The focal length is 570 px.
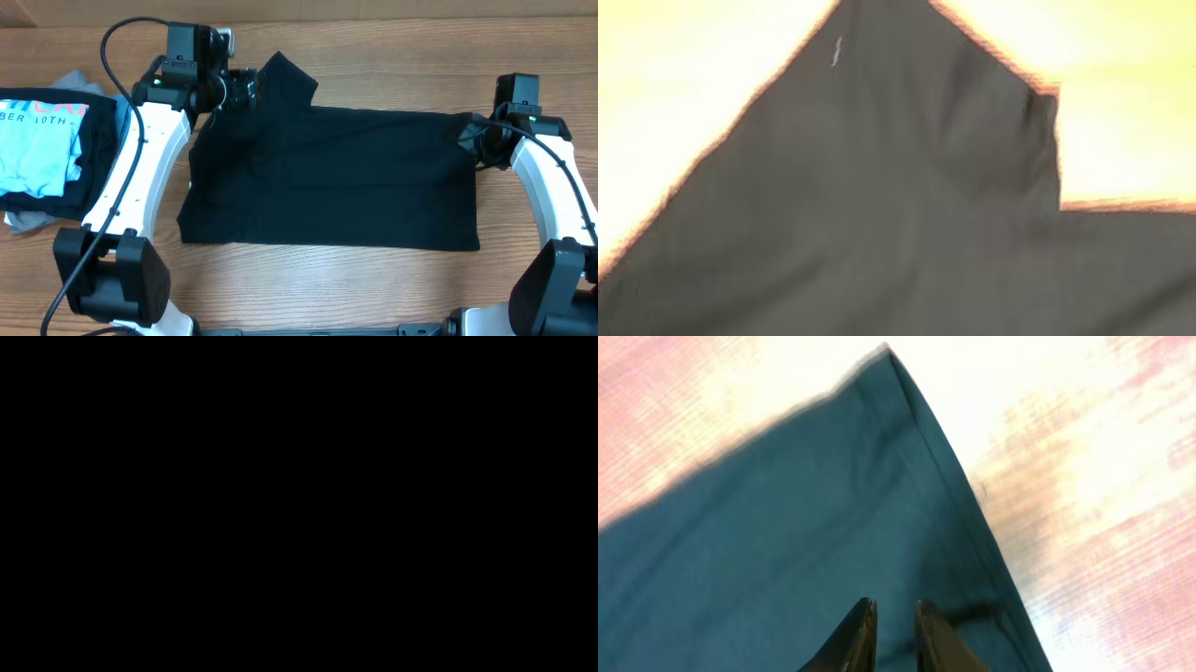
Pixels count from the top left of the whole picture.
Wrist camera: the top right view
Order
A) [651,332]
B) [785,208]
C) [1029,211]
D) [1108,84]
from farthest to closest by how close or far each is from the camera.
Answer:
[1108,84]
[1029,211]
[785,208]
[651,332]

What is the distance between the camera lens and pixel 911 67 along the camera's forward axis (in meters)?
0.32

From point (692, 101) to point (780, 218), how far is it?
0.07 meters

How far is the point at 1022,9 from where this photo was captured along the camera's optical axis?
1.143 feet

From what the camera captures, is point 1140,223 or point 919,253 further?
point 1140,223

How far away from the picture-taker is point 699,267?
268 mm

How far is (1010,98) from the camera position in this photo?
33.2 centimetres

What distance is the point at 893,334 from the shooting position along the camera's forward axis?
0.28 m

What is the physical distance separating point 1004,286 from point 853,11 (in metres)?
0.17

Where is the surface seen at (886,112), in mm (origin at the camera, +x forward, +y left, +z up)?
(310, 5, 30)

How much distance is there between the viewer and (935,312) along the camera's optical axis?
0.29 metres

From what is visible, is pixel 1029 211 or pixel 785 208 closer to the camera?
pixel 785 208

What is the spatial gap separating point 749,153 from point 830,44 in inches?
2.96

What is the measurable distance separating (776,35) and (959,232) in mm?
142

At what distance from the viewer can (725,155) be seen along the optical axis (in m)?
0.28

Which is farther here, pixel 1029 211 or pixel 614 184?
pixel 1029 211

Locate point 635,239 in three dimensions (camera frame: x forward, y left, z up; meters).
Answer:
(0.264, 0.120, -0.033)

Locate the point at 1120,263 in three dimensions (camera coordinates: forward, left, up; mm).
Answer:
(323, -131, -56)

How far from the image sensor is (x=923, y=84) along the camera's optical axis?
320 mm

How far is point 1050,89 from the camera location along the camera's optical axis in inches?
13.37

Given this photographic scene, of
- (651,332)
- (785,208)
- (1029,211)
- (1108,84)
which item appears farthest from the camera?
(1108,84)

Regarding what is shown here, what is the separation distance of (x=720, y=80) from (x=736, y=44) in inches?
0.85

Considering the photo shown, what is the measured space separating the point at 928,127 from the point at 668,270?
0.15 metres
